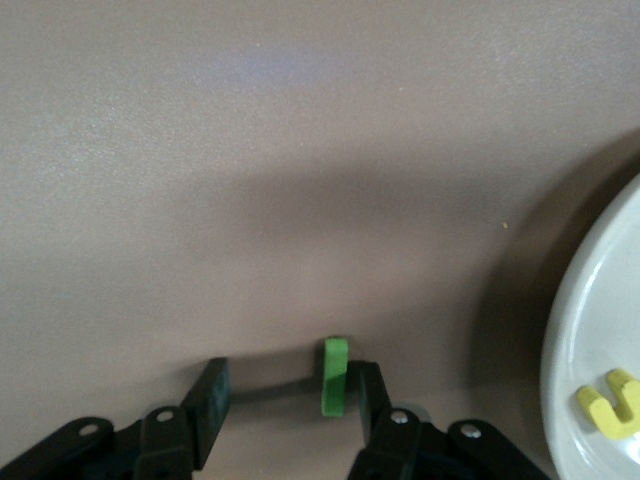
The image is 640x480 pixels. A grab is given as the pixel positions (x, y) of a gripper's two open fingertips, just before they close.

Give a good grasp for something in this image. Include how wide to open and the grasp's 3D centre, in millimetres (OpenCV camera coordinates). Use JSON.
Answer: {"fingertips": [[294, 374], [369, 376]], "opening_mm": 30, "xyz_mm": [4, 53, 153]}

